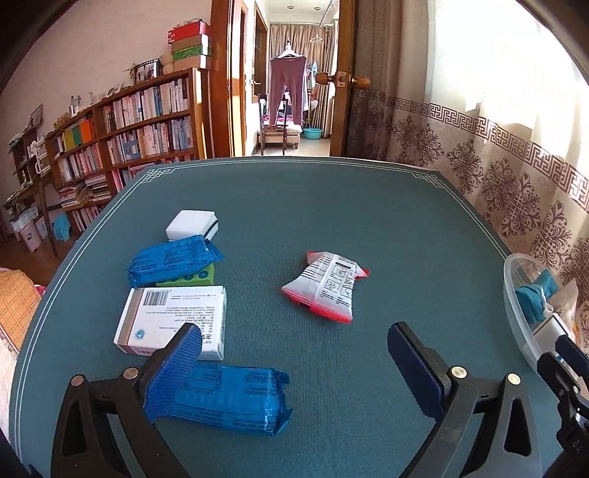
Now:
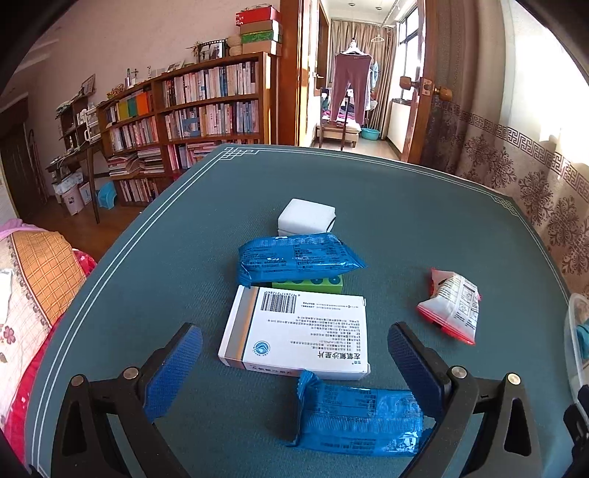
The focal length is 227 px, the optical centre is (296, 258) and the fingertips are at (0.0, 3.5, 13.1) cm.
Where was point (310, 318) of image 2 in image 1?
[175, 308]
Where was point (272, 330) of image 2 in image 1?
[148, 319]
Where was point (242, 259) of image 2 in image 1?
[130, 267]
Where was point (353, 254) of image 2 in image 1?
[215, 250]
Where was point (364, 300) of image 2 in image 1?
[224, 288]
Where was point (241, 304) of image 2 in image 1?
[131, 302]
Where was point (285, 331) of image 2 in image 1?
[156, 320]
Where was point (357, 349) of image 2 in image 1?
[209, 330]
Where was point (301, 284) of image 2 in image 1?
[176, 281]
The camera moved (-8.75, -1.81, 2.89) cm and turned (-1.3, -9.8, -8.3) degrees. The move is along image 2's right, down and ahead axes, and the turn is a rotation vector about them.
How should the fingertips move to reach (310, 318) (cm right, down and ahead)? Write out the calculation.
Same point in image 1: (175, 308)
Lens distortion: too large to triangulate
Depth ≈ 15.9 cm
Right of the camera ≈ 1.0 cm
Down from the camera ≈ 4.4 cm
Offset = (right, down, depth) - fingertips = (1.0, 4.4, 15.9) - (0.0, 3.5, 13.1) = (1.0, 0.9, 2.8) cm
Between the fingers? no
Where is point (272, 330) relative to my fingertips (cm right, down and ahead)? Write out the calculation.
Same point in image 1: (148, 319)
Lens distortion: too large to triangulate
Depth ≈ 15.2 cm
Right of the camera ≈ -1.7 cm
Down from the camera ≈ 5.0 cm
Offset = (right, down, depth) - fingertips = (-1.7, 5.0, 15.2) - (0.0, 3.5, 13.1) = (-1.7, 1.5, 2.1) cm
Between the fingers? no
